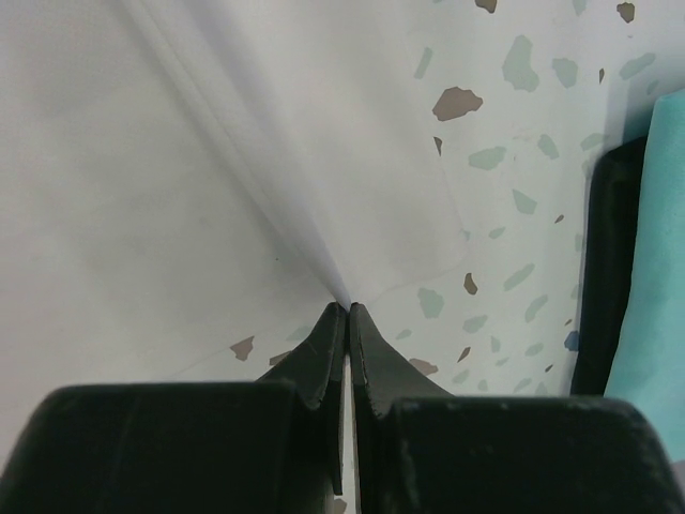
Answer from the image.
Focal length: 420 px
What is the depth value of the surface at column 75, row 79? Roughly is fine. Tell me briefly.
The distance from the camera to the surface at column 75, row 79 is 12 centimetres.

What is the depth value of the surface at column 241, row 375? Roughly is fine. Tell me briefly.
The distance from the camera to the surface at column 241, row 375 is 19 centimetres.

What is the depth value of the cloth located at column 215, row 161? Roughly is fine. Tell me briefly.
The distance from the camera to the cloth located at column 215, row 161 is 15 centimetres.

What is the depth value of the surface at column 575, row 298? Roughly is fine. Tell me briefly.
The distance from the camera to the surface at column 575, row 298 is 24 centimetres.

